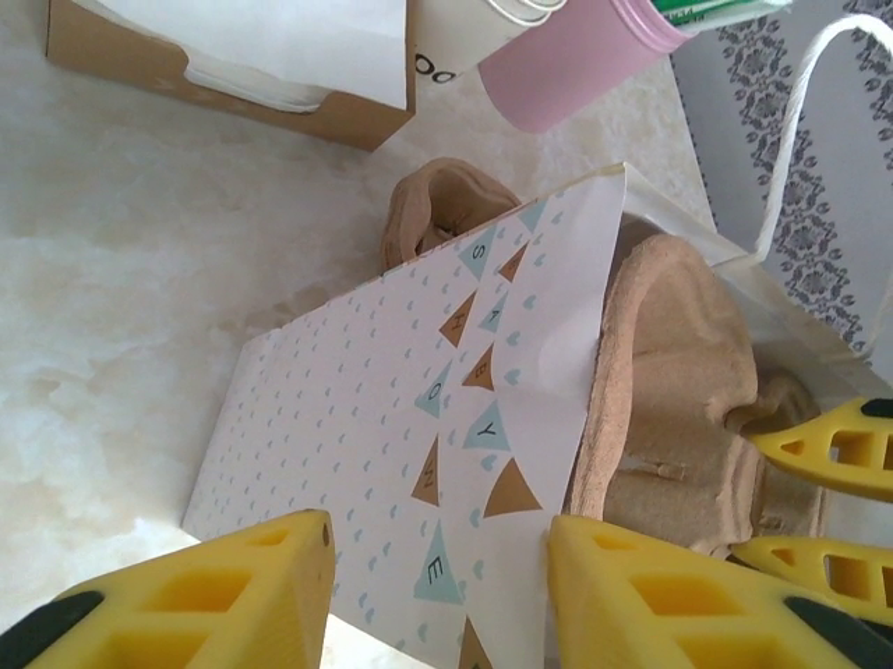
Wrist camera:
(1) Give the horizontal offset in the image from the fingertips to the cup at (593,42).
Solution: right 4.6 inches
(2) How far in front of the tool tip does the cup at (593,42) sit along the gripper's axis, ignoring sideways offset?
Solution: 16.1 inches
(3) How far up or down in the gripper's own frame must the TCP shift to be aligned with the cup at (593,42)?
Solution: up 3.7 inches
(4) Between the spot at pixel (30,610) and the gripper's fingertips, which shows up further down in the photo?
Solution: the spot at pixel (30,610)
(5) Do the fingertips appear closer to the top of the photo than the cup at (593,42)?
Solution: no
